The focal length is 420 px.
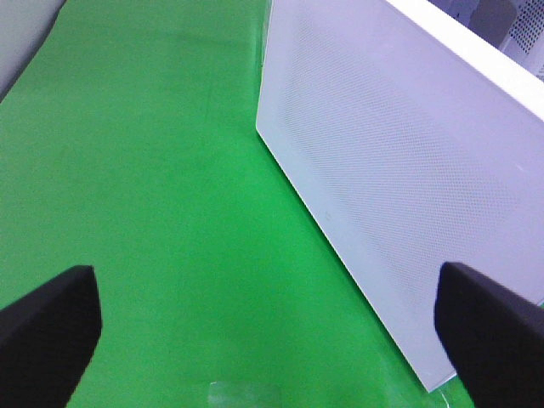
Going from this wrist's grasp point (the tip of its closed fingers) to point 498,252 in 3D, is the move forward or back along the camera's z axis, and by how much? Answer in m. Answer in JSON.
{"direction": "forward", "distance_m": 0.129}

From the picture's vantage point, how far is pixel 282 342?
0.37 meters

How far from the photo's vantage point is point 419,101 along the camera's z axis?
27.4 cm

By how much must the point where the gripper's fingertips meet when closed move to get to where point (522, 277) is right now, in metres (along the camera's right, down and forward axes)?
(0.143, 0.020, 0.119)

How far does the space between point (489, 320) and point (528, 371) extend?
1.4 cm

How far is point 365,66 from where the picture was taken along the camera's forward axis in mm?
313

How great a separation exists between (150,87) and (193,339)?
36.5cm

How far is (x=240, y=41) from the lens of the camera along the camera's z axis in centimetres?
68.9

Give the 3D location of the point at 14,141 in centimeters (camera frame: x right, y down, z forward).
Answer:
(-30.3, -5.2, 50.0)

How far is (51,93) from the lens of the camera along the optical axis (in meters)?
0.56

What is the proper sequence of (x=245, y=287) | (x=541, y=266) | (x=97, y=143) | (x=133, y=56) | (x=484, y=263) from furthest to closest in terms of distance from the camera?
(x=133, y=56)
(x=97, y=143)
(x=245, y=287)
(x=484, y=263)
(x=541, y=266)

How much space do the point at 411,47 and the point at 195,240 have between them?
0.901 ft

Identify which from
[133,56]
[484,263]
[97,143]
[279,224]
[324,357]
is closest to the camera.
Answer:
[484,263]

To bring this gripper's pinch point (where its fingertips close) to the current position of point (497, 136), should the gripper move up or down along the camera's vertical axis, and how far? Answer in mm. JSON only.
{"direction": "up", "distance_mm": 58}

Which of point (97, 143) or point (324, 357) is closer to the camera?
point (324, 357)

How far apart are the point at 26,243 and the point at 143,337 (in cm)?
15.7

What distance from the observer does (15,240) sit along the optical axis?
0.41 meters

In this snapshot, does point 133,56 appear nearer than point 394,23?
No

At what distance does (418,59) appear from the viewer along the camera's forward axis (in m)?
0.27

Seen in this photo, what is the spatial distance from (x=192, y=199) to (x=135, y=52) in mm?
305

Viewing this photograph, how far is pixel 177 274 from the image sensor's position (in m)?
0.41

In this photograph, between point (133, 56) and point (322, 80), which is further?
point (133, 56)

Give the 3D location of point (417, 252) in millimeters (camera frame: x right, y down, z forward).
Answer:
(110, 50, 315)

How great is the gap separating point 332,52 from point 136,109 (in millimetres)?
312

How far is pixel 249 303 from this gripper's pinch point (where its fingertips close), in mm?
282

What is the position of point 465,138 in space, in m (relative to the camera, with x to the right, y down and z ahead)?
(0.115, -0.028, 0.249)

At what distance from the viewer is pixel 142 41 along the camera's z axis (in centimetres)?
66.5
